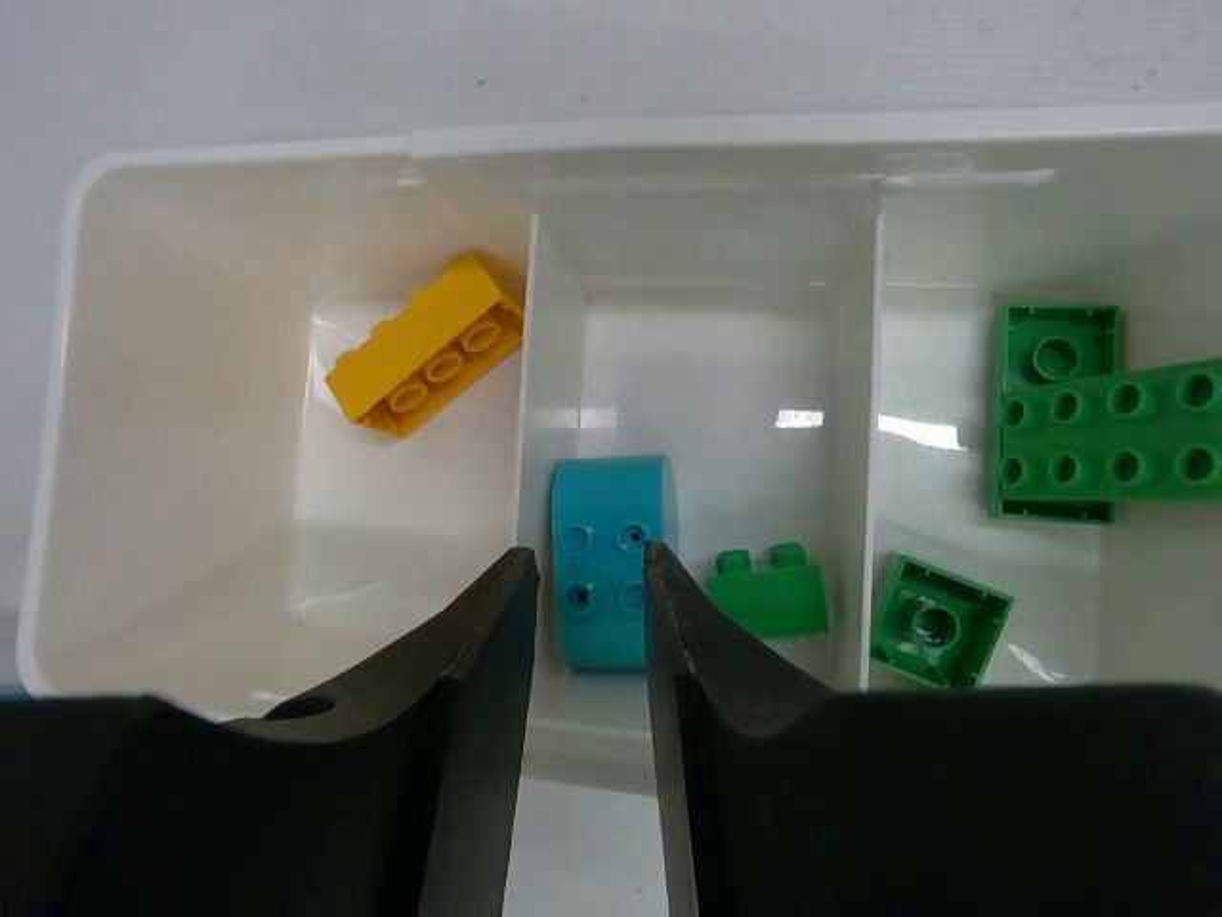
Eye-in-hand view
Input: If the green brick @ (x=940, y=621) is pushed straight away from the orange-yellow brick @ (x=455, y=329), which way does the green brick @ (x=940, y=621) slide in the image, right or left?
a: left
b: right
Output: b
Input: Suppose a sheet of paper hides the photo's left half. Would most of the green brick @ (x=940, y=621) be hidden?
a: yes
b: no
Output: b
